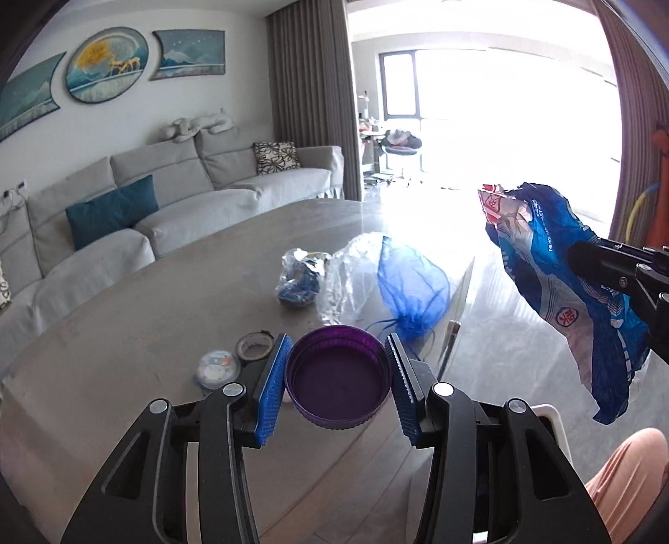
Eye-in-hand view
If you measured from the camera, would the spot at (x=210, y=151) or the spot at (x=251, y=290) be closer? the spot at (x=251, y=290)
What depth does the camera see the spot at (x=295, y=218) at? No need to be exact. around 75 cm
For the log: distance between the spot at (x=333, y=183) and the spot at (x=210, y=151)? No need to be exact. around 104 cm
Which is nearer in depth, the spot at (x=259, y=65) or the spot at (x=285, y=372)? the spot at (x=285, y=372)
